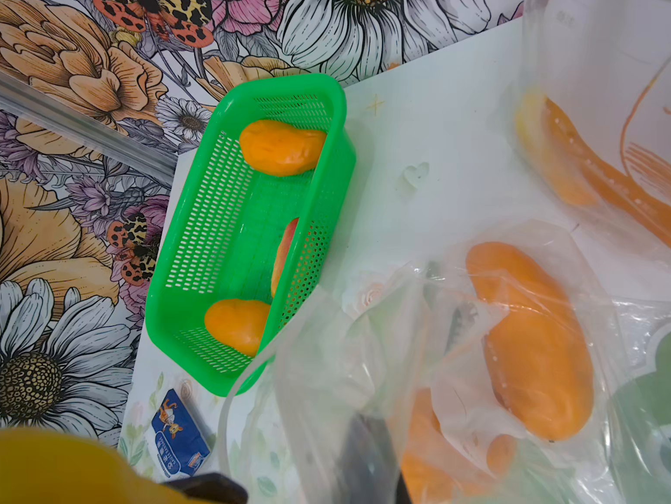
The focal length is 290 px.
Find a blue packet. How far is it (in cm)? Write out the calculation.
Location: (179, 439)
Opposite edges: (155, 444), (196, 425)
Size in pixels = √((196 - 155)² + (444 - 425)²) = 45 px
Physical size ≈ 6.4 cm
Distance from the camera = focal length × physical size / size in pixels = 290 × 6.4 / 45 = 41.2 cm
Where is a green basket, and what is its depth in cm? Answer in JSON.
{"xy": [172, 253], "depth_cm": 43.7}
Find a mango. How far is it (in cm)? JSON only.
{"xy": [236, 325], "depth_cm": 36.3}
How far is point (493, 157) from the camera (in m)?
0.332
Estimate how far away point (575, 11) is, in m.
0.160
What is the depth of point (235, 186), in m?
0.490
